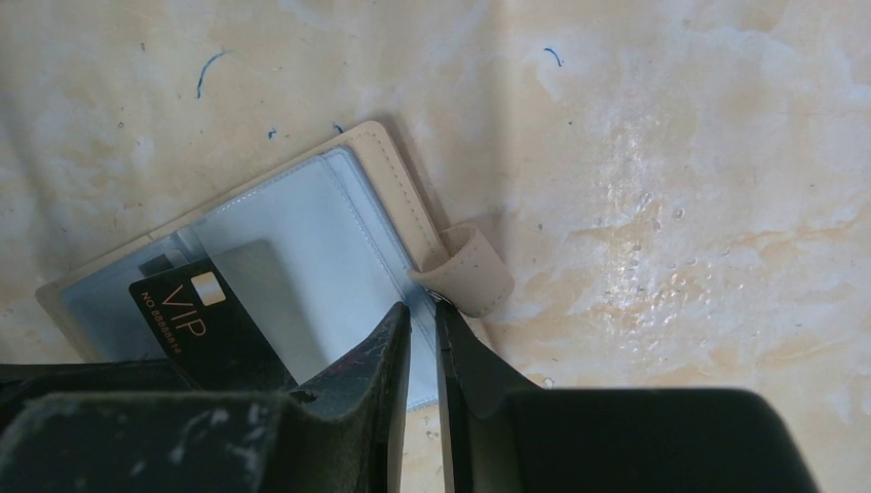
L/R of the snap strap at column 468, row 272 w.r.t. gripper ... Right.
